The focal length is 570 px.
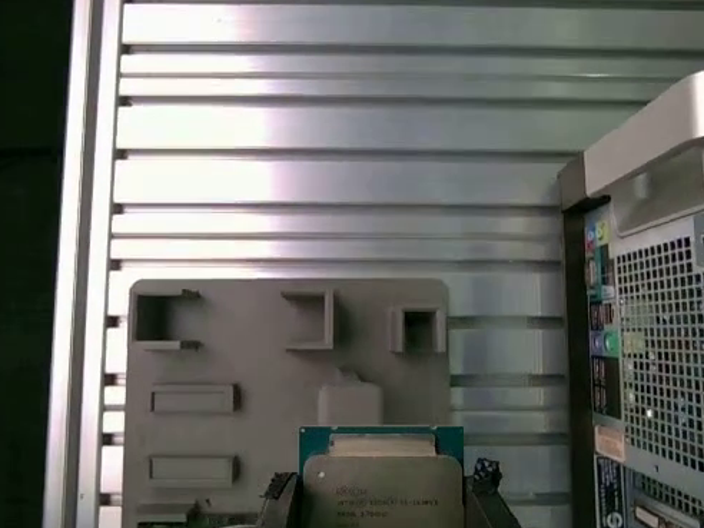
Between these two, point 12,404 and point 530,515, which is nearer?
point 530,515

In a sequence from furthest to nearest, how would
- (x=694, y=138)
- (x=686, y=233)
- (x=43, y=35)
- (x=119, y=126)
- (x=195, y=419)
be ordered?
(x=43, y=35)
(x=119, y=126)
(x=195, y=419)
(x=686, y=233)
(x=694, y=138)

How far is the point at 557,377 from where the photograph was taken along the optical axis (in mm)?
391

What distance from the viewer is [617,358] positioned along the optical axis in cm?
33.9

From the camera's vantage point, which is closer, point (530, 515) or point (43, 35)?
point (530, 515)

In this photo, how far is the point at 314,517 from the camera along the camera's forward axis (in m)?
0.148

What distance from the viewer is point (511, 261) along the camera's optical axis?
400 mm

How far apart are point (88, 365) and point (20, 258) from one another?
3.306 ft

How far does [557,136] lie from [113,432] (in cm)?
37.5

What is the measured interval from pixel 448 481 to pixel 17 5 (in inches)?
60.87

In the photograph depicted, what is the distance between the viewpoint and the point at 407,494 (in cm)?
14.8

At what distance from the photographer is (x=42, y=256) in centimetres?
122.9

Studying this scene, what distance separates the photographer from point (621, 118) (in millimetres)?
414

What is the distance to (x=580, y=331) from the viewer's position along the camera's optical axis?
376 mm

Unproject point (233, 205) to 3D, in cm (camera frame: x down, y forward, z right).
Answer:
(-4.1, 40.2, -8.4)

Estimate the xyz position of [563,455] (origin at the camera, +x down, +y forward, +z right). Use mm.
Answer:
(131, 384, 144)

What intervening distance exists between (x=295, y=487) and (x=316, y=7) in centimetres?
37.1

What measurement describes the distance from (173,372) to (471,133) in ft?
0.876

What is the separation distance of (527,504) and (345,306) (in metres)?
0.182

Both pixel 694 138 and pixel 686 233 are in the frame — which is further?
pixel 686 233

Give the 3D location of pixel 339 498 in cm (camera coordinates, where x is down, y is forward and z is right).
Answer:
(6.2, 14.8, -0.3)

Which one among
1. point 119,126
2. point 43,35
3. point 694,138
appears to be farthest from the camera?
point 43,35

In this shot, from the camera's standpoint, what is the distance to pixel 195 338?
0.383 metres
